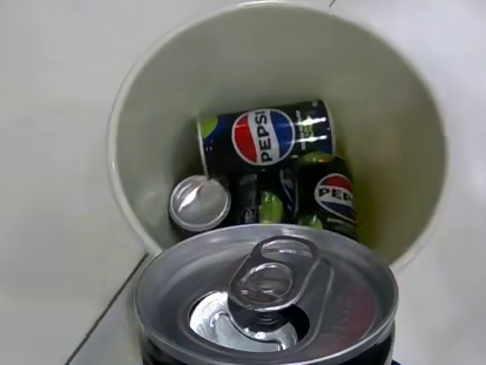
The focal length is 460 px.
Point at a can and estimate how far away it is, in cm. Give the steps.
Location: (270, 136)
Edges: (199, 148), (332, 128)
Size in the image = sqrt((332 - 199)^2 + (148 - 128)^2) = 134 px
Real size ≈ 10.6 cm
Distance from the camera = focal length * real size / size in the image = 460 * 10.6 / 134 = 36.4 cm
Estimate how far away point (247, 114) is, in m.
0.364
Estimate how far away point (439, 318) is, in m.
0.470
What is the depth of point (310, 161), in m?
0.367
